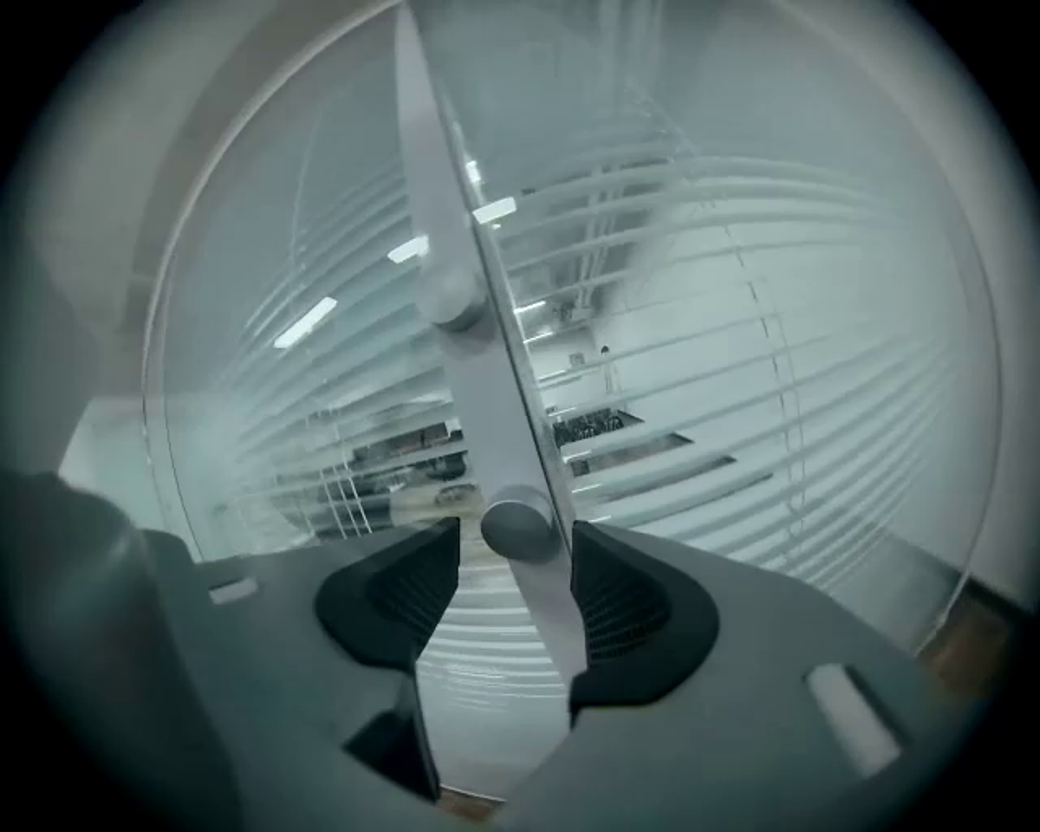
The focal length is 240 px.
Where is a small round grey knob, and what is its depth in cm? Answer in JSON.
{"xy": [517, 519], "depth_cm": 9.6}
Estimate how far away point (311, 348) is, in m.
0.166
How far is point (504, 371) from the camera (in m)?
0.107
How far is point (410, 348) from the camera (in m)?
0.150
